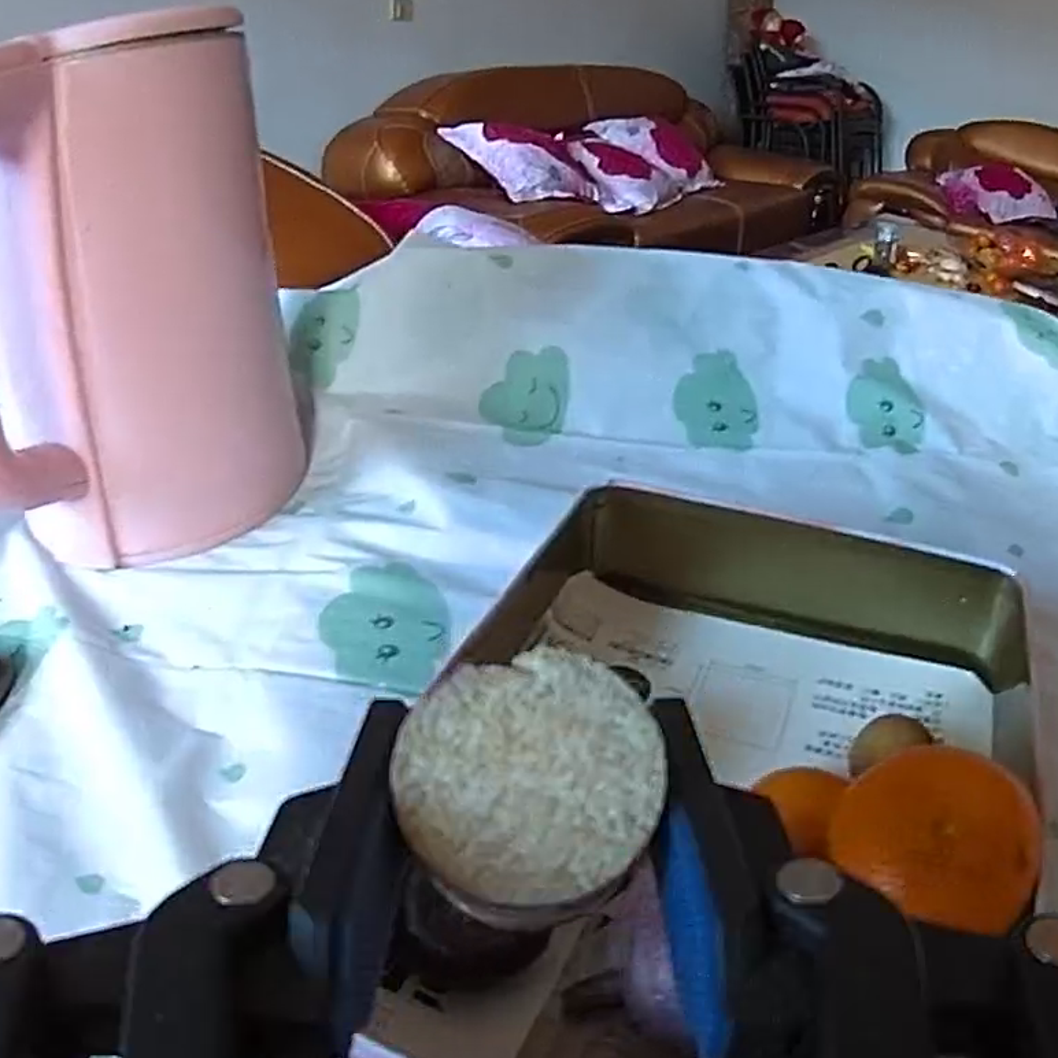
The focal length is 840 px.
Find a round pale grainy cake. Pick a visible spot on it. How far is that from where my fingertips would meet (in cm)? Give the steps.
Where the fingertips would meet: at (526, 731), depth: about 13.1 cm
Round pale grainy cake: at (532, 765), depth: about 9.6 cm
Ahead = object depth - fingertip depth = 9.6 - 13.1 = -3.5 cm
Right of the fingertips: about 0.1 cm
Down from the fingertips: about -0.5 cm
Total distance = sqrt(ahead^2 + right^2 + down^2) = sqrt((-3.5)^2 + 0.1^2 + (-0.5)^2) = 3.5 cm
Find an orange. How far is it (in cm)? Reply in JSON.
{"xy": [935, 828], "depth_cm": 14.0}
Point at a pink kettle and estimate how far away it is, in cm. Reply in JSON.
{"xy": [67, 184], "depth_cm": 24.3}
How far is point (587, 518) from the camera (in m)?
0.279
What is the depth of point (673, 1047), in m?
0.156
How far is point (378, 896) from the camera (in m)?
0.086
